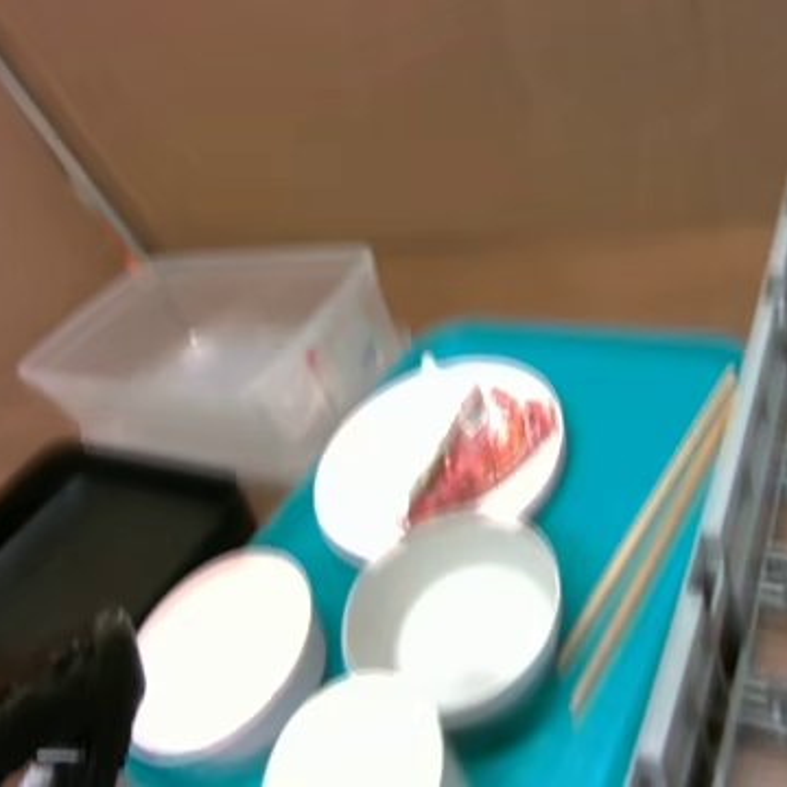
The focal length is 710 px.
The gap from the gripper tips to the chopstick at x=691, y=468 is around 37.3cm.
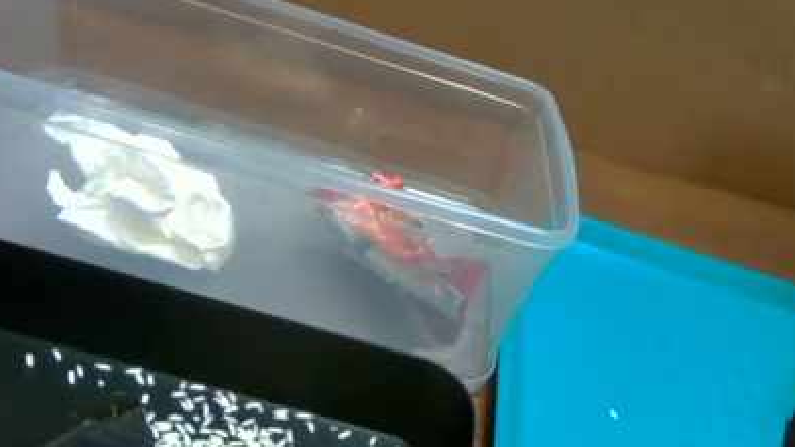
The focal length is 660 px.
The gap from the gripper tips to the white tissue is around 22.5cm.
